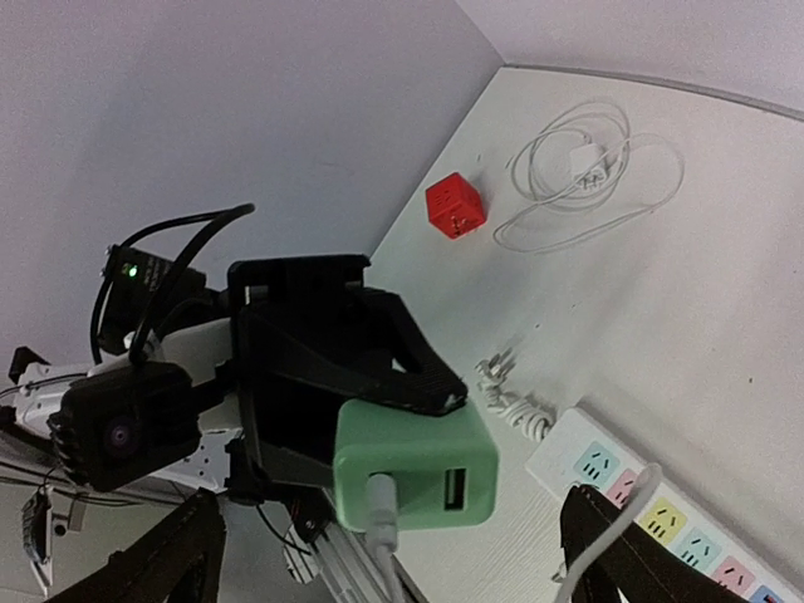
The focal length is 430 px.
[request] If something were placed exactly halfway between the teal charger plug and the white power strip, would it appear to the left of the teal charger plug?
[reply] no
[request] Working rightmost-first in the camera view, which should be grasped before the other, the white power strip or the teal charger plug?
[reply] the white power strip
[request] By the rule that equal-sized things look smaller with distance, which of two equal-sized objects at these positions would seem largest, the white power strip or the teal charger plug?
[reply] the teal charger plug
